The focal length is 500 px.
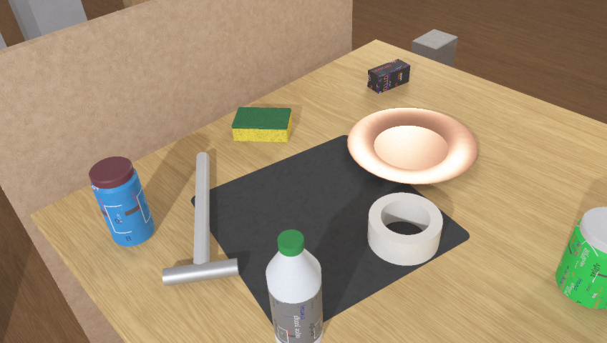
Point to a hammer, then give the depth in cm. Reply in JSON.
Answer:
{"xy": [201, 239], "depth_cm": 79.1}

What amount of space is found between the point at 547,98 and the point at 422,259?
7.229 feet

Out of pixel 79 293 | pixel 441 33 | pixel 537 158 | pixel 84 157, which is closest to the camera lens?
pixel 537 158

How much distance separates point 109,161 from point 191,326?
0.279 metres

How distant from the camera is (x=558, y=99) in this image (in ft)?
8.503

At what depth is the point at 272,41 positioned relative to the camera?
1246 mm

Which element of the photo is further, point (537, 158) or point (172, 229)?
point (537, 158)

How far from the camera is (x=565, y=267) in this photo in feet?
2.276

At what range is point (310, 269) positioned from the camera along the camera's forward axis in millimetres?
582

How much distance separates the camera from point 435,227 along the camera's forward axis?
0.756m

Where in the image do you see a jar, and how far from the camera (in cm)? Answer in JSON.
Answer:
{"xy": [122, 201], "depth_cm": 75.3}

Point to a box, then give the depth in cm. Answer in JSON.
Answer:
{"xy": [388, 76], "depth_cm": 113.7}

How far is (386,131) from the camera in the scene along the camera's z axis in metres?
1.031

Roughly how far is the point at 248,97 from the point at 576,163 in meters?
0.752

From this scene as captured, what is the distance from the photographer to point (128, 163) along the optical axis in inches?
29.94

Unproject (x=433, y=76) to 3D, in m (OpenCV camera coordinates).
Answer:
(0.312, -0.230, 1.205)

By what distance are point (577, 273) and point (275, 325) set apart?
1.336ft

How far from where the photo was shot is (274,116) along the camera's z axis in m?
1.032

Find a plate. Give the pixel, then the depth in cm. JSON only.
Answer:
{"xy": [412, 146], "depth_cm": 98.7}

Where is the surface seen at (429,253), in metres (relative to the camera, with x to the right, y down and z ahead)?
(0.190, 0.124, 0.760)

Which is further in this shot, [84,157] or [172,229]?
[84,157]
